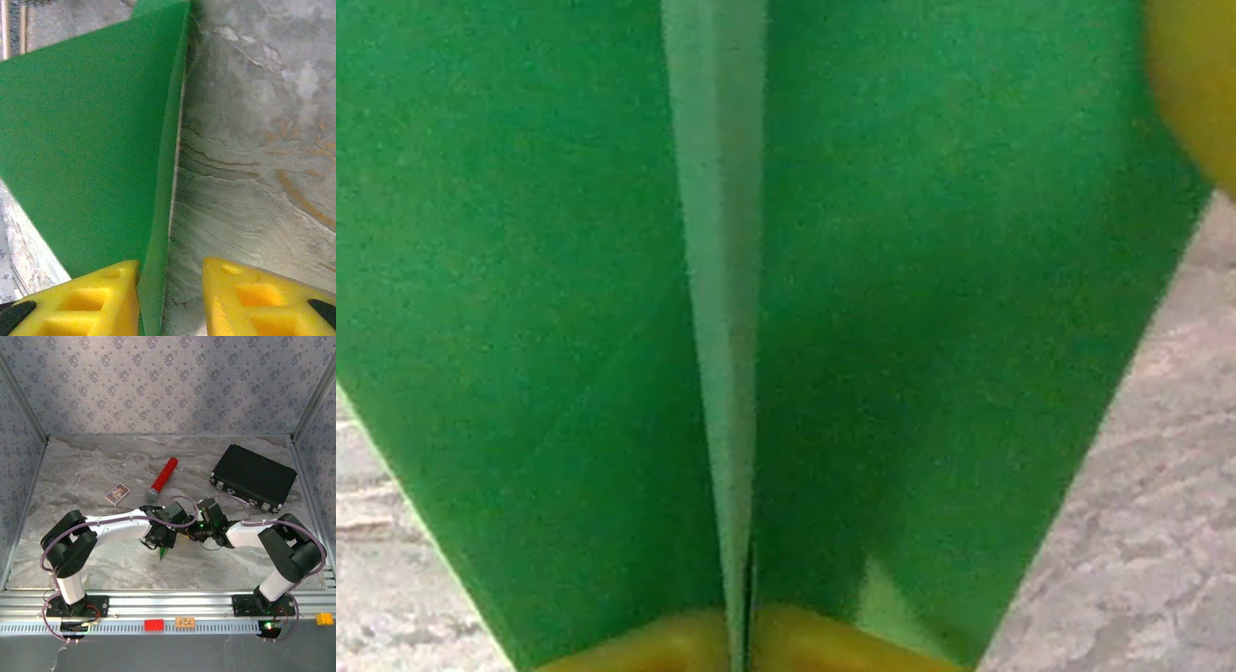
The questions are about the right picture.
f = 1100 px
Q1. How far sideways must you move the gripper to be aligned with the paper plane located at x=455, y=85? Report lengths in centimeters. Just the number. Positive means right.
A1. -2.3

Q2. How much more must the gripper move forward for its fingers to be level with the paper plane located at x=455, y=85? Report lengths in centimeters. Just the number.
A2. 1.9

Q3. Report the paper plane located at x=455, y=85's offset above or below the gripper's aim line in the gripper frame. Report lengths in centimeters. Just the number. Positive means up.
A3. 4.5

